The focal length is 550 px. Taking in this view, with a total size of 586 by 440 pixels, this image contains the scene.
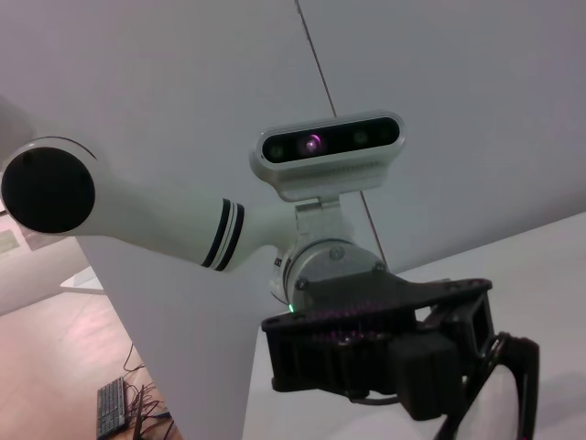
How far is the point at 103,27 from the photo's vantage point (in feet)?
2.163

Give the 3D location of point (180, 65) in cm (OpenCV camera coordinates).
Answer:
(-14.5, -19.1, 68.4)

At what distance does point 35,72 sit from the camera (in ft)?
2.184

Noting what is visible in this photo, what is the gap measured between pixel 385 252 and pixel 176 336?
0.337 m

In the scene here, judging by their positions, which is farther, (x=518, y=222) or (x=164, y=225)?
(x=518, y=222)

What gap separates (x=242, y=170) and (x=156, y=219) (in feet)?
1.059

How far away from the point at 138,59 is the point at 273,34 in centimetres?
16.6

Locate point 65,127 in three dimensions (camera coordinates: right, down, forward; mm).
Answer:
(-288, -115, 689)

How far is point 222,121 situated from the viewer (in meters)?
0.716

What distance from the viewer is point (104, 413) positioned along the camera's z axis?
6.690 ft

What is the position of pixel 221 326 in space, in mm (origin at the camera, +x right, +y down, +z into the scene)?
(-115, 155, 815)

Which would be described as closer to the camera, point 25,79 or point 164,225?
point 164,225

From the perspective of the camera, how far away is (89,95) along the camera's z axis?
685 mm

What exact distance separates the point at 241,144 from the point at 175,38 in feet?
0.495

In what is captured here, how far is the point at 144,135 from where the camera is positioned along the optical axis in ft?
2.329

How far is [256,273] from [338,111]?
25.3cm

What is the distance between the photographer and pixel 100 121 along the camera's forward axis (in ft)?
2.287

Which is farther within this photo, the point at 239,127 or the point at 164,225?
the point at 239,127

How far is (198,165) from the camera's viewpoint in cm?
73.5

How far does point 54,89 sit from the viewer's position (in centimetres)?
67.6

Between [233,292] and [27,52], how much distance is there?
0.400 metres
